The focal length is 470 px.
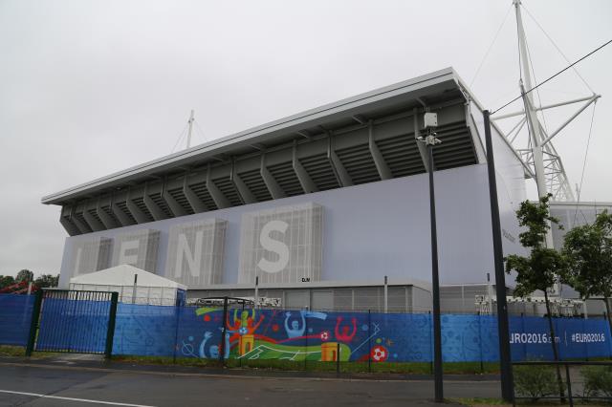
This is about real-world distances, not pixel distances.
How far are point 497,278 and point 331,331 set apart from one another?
8.77 metres

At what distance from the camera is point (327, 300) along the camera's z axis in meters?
31.9

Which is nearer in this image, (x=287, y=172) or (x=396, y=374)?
(x=396, y=374)

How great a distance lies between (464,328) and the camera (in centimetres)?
1997

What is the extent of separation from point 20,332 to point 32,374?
6.00m

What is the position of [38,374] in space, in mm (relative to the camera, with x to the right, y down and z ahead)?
(-8048, 5140, 14023)

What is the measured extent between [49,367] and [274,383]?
789 cm

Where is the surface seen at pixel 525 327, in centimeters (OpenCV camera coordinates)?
(968, 546, 2055)

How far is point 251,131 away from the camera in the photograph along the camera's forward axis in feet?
128

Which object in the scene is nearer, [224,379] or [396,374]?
[224,379]

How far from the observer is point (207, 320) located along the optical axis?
731 inches

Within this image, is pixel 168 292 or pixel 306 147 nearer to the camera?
pixel 168 292

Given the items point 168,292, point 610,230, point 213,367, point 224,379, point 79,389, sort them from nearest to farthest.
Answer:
point 79,389 → point 224,379 → point 213,367 → point 610,230 → point 168,292

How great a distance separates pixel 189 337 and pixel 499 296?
12209mm

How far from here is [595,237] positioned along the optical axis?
19219 mm

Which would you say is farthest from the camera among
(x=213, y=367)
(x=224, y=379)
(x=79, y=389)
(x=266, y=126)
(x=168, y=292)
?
(x=266, y=126)

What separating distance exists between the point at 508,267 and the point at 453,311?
42.6 ft

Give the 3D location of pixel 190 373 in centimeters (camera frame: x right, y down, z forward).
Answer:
(-388, 571, 1568)

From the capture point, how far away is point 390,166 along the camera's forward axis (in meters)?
37.9

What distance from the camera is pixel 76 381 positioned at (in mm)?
12859

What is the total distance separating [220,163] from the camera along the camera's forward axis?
45.2m

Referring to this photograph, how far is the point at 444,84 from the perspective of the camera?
30016mm

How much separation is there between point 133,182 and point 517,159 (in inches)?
1603
